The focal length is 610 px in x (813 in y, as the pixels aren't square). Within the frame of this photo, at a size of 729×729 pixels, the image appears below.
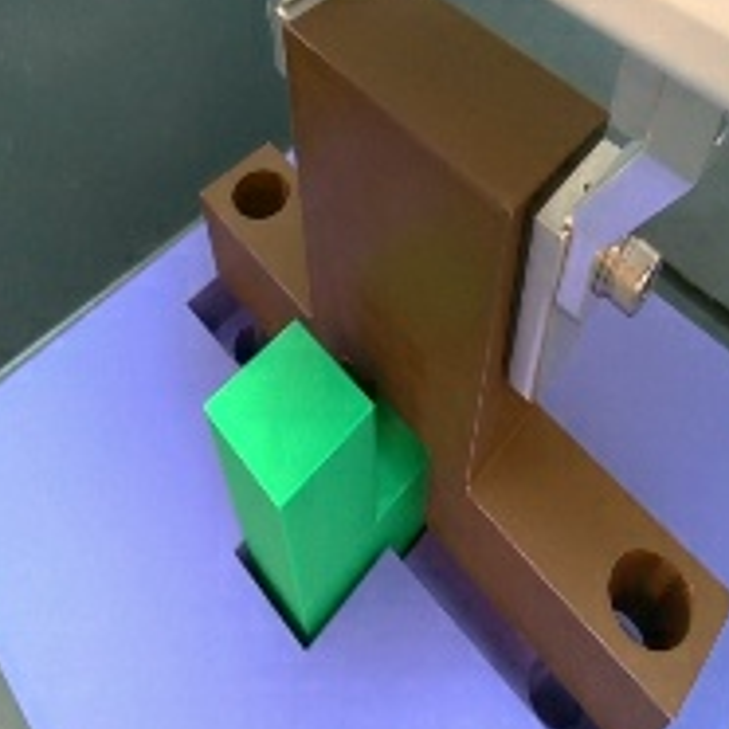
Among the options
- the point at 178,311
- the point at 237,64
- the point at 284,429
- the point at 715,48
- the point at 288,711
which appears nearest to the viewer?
the point at 715,48

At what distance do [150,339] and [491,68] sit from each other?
0.518ft

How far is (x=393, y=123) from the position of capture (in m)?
0.111

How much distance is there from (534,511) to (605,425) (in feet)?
0.230

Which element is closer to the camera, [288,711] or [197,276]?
[288,711]

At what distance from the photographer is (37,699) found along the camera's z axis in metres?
0.170

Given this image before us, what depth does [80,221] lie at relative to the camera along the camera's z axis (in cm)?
30.1

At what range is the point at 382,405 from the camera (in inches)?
6.98

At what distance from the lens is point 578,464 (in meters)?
0.159

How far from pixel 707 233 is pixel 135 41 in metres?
0.288

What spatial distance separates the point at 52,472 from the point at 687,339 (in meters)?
0.228

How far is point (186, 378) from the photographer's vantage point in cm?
22.2

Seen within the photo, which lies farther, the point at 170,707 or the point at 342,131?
the point at 170,707

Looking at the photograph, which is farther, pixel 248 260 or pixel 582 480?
pixel 248 260

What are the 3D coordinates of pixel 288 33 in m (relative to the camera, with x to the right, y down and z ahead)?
(-0.015, -0.050, 0.125)

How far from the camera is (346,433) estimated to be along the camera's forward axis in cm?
14.4

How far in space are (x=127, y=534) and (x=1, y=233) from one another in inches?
5.82

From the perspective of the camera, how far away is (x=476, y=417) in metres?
0.138

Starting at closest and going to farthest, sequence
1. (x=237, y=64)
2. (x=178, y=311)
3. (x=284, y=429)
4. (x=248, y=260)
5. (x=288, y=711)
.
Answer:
1. (x=284, y=429)
2. (x=288, y=711)
3. (x=248, y=260)
4. (x=178, y=311)
5. (x=237, y=64)

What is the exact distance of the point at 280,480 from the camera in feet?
0.455

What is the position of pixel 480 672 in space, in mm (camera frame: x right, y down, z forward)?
(33, 65, 170)

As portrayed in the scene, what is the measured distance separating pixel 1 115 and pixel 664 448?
282 mm

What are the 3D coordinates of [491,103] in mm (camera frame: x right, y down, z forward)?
(23, -36, 111)
